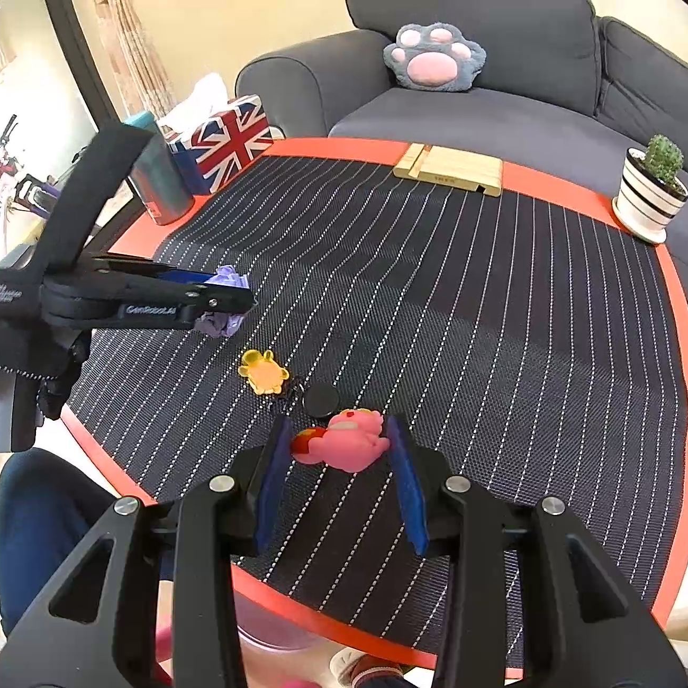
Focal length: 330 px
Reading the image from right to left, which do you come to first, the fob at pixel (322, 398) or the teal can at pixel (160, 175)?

The fob.

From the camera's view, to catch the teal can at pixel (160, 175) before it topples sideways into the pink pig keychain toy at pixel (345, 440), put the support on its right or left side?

Right.

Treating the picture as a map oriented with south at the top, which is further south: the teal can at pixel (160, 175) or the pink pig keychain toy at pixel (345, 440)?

The teal can.

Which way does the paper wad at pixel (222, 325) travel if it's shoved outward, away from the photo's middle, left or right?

Left.

